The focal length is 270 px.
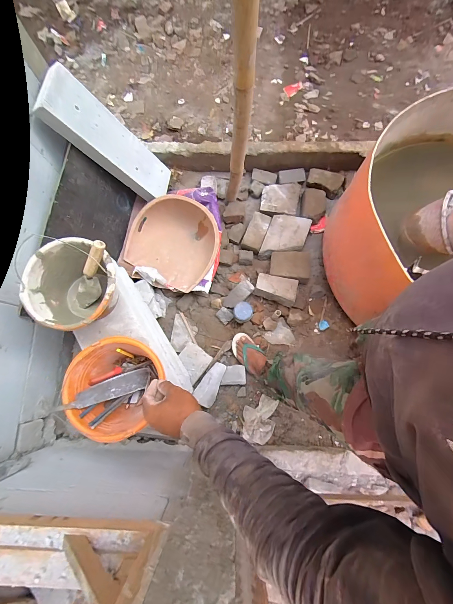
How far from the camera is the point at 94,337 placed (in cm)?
88.5

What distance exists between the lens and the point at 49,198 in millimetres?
1096

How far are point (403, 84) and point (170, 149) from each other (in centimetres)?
188.1

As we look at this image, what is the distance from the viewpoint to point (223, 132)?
186.0 centimetres

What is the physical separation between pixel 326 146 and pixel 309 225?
16.60 inches

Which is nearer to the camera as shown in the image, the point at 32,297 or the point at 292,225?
the point at 32,297

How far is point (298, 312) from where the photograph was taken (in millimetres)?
1371

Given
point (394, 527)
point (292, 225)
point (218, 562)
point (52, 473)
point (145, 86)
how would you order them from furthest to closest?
1. point (145, 86)
2. point (292, 225)
3. point (52, 473)
4. point (218, 562)
5. point (394, 527)

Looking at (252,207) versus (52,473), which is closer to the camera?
(52,473)

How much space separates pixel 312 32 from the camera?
6.681 feet

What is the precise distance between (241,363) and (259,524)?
963mm

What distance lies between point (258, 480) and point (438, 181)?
2096mm

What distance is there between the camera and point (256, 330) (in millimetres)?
1349

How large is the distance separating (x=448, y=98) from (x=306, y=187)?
644 millimetres

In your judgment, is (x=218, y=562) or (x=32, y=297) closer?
(x=218, y=562)

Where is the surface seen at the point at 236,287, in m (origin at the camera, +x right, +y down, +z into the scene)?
(0.053, -0.073, 1.376)

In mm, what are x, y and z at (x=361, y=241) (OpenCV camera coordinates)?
(483, -215, 968)

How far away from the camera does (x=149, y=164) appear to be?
51.76 inches

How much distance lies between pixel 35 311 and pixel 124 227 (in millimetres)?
734

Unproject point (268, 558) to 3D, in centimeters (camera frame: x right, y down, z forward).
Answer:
(4.5, 27.6, 29.2)

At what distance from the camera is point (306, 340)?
4.383 ft

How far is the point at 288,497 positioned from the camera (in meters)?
0.338

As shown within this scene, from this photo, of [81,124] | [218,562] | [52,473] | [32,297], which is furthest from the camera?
[81,124]
